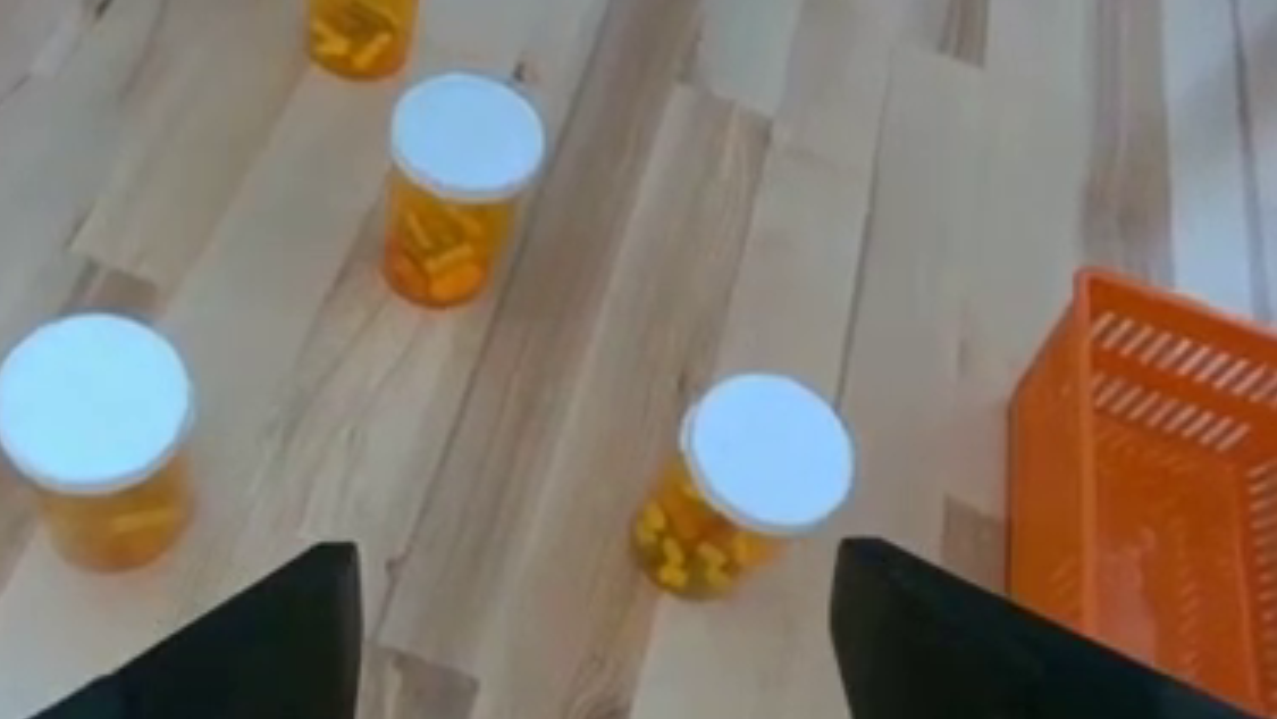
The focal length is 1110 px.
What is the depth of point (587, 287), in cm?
38.7
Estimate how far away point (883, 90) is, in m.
0.472
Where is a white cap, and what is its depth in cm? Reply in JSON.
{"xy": [97, 407], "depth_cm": 25.7}
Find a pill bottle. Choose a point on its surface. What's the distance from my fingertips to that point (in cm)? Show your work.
Where the fingertips would meet: at (611, 592), depth ~ 11.0 cm
Pill bottle: at (754, 478), depth ~ 28.4 cm
Forward = object depth - fingertip depth = 28.4 - 11.0 = 17.4 cm
Right of the fingertips ~ 5.3 cm
Down from the fingertips ~ 0.1 cm
Distance = sqrt(forward**2 + right**2 + down**2) = sqrt(17.4**2 + 5.3**2 + 0.1**2) = 18.2 cm
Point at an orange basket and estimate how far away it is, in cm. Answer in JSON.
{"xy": [1217, 543], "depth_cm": 38.7}
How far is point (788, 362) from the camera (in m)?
0.389
